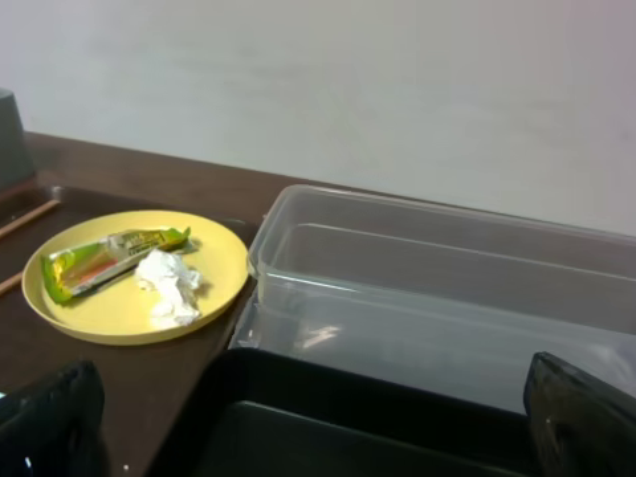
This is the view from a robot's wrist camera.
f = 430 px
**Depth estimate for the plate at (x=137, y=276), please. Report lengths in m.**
~0.348 metres

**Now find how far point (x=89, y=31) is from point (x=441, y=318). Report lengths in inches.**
~23.7 inches

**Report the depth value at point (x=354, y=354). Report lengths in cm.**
~27.7 centimetres

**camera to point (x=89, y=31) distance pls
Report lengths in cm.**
~57.4 centimetres

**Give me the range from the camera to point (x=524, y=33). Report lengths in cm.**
~49.3 centimetres

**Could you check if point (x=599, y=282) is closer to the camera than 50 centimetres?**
yes

